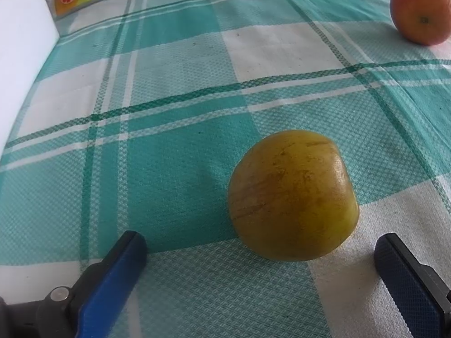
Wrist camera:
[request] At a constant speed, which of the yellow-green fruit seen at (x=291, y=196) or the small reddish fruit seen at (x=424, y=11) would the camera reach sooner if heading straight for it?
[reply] the yellow-green fruit
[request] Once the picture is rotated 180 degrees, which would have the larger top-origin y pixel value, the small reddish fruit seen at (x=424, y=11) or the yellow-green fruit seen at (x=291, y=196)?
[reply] the small reddish fruit
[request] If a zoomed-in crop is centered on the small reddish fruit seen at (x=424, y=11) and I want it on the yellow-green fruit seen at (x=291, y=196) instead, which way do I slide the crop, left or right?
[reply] left
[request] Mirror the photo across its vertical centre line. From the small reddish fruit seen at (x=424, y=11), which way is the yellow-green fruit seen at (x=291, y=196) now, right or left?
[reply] right
